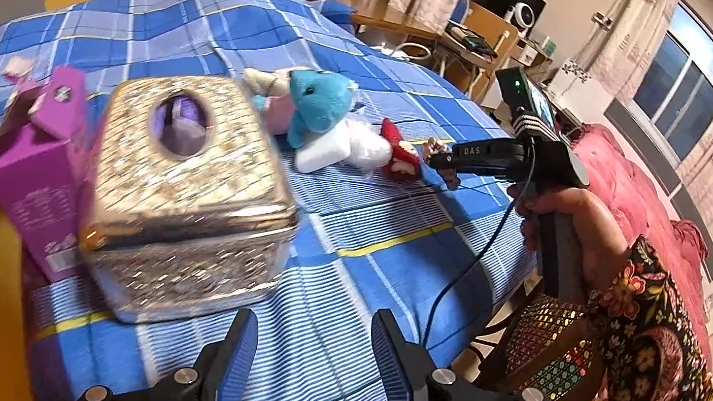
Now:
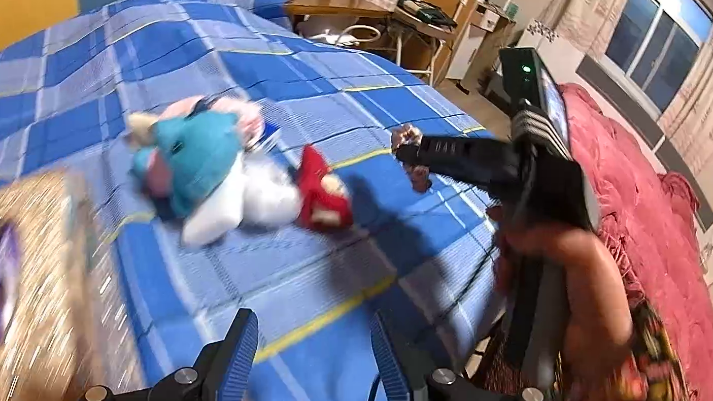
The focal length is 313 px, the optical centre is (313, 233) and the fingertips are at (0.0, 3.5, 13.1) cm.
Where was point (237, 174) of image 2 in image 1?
[342, 125]
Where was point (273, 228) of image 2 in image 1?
[365, 171]
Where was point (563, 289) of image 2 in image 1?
[572, 230]
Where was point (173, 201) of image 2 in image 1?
[289, 136]
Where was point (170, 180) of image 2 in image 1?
[291, 119]
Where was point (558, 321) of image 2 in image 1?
[574, 252]
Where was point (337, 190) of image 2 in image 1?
[414, 152]
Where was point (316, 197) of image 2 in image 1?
[396, 154]
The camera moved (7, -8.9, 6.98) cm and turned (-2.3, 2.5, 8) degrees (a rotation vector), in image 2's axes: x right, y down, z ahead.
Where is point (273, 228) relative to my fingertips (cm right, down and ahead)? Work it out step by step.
In image 1: (365, 171)
Lens distortion: small
Without the rotation = (365, 171) rotated by (2.3, -2.5, -8) degrees = (341, 153)
Shift in y = 153 - 228 = -75 px
Pixels from centre = 153 - 233 = -80 px
Depth = (focal length × move down - pixels from centre × move ahead) / shift = (313 × (-8.9) - (-80) × 6.98) / (-75) = (-2785.7 - (-558.4)) / (-75) = -2227.3 / (-75) = 29.7 cm
Right of the camera = (x - centre x) × depth / focal length = (273 - 313) × 29.7 / 313 = -3.8 cm
Down from the camera = (y - centre y) × depth / focal length = (228 - 233) × 29.7 / 313 = -0.5 cm
From the fingertips = (right, down, depth) - fingertips = (-3.8, -0.5, 29.7) - (0.0, 3.5, 13.1) = (-3.8, -4.0, 16.6) cm
If I closed now, would that point be between the fingertips? no
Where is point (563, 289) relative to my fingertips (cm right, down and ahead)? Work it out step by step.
In image 1: (572, 230)
Lens distortion: too large to triangulate
Depth by eye ≈ 13.8 cm
Right of the camera ≈ 14.7 cm
Down from the camera ≈ 3.3 cm
From the fingertips = (right, down, depth) - fingertips = (14.7, 3.3, 13.8) - (0.0, 3.5, 13.1) = (14.7, -0.2, 0.7) cm
If I closed now, would that point be between the fingertips? no
